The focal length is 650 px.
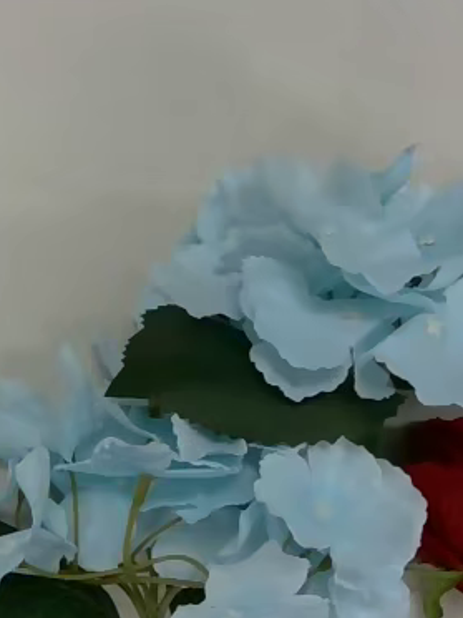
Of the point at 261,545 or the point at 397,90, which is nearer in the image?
the point at 261,545

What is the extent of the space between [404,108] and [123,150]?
138 millimetres

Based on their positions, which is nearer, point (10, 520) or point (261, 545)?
point (261, 545)

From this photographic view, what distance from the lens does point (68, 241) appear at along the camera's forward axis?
0.255m

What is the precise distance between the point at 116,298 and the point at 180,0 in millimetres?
129

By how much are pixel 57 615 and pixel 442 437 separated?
0.163 meters

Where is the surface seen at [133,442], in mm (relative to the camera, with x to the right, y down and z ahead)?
(-29, 39, 187)

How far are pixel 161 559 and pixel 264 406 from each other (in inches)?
2.32

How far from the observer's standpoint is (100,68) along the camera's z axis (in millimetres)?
268

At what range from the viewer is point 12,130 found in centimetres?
25.3

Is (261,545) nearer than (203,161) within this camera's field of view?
Yes

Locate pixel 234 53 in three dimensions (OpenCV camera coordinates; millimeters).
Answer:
(1, -109, 289)

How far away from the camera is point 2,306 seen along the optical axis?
24.4 cm

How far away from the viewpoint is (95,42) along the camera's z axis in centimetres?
26.8

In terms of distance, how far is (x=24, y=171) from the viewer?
0.828 ft

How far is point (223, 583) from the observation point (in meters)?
0.161

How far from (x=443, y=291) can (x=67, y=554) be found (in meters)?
0.144

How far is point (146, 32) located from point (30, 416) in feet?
0.535

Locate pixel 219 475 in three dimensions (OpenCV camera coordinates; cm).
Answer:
(-0.3, 5.0, 19.2)

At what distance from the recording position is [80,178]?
26.0cm

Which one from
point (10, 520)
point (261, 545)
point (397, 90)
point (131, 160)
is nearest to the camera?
point (261, 545)

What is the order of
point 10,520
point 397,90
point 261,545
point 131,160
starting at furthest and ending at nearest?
1. point 397,90
2. point 131,160
3. point 10,520
4. point 261,545

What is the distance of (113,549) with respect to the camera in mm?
198
